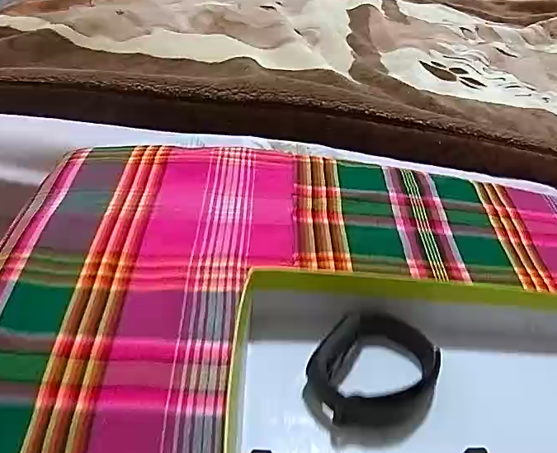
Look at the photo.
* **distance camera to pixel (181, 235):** 30.8 centimetres
